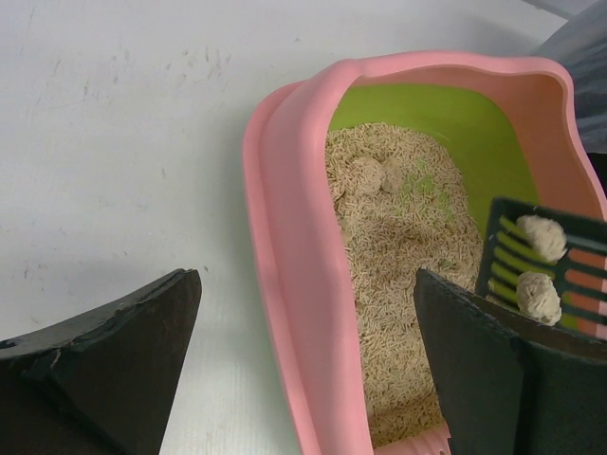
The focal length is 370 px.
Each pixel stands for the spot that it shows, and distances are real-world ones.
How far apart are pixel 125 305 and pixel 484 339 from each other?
93 mm

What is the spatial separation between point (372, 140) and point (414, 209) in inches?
3.32

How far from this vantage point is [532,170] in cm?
33.8

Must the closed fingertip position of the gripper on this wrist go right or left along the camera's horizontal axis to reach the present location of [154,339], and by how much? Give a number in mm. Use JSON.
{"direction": "left", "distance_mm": 44}

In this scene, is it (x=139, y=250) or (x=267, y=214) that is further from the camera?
(x=139, y=250)

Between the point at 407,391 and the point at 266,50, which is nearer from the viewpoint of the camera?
the point at 407,391

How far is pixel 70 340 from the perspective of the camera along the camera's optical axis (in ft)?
0.248

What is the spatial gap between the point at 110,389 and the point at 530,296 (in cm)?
23.6

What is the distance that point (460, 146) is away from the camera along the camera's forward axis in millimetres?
399

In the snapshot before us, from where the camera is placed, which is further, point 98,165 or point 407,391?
point 407,391

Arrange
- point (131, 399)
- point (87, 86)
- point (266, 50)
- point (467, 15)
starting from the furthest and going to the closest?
point (467, 15)
point (266, 50)
point (87, 86)
point (131, 399)

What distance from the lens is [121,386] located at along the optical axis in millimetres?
90

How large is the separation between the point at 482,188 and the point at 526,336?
0.350 meters

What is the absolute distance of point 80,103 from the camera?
1.025ft

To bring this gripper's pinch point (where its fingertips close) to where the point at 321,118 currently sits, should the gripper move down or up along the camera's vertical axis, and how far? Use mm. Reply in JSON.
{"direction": "up", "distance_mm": 82}

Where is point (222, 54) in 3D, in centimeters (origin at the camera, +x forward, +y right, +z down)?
(36.2, -8.0, -17.3)

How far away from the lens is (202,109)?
1.132 feet

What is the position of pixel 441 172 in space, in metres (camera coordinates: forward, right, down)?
(0.409, 0.152, -0.064)

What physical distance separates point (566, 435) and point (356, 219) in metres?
0.278

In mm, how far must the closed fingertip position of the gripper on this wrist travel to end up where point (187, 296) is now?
45

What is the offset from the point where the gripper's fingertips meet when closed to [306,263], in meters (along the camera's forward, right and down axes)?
(0.070, 0.002, 0.001)

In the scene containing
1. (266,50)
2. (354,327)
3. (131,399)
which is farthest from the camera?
(266,50)

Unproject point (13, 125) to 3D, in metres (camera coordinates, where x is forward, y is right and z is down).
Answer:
(0.294, -0.232, -0.085)

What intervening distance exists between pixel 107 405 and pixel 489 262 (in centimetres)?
23.9

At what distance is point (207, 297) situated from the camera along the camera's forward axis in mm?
315

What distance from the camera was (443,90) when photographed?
32.6 centimetres

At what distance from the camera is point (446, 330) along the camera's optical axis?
11.3 cm
